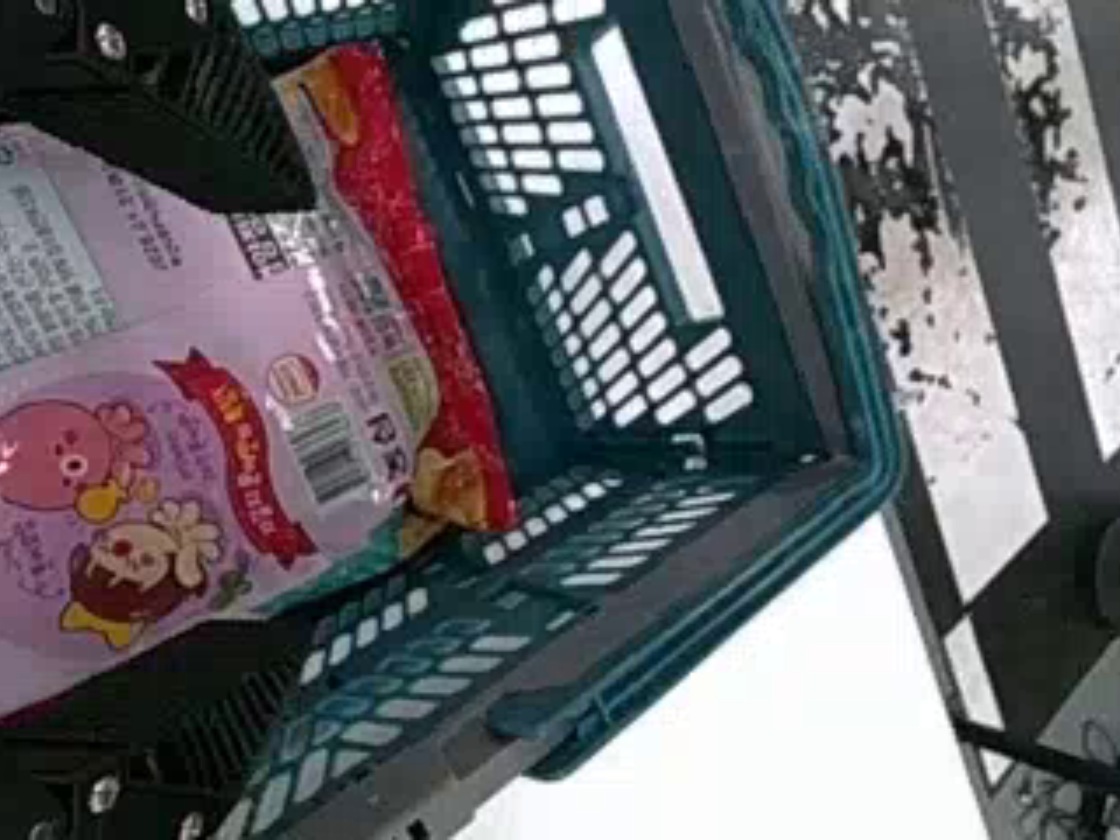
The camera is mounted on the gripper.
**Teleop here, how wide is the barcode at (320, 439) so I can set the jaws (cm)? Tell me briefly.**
The width of the barcode at (320, 439) is 1.6 cm.

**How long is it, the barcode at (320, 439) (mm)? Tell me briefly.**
The actual length of the barcode at (320, 439) is close to 27 mm.

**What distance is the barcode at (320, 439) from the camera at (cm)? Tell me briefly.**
In this image, the depth of the barcode at (320, 439) is roughly 21.9 cm.

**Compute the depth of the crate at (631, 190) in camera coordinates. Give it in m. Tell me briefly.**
The distance between the lens and the crate at (631, 190) is 0.233 m.

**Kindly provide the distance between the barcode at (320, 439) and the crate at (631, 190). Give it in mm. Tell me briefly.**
The straight-line distance between the barcode at (320, 439) and the crate at (631, 190) is 119 mm.

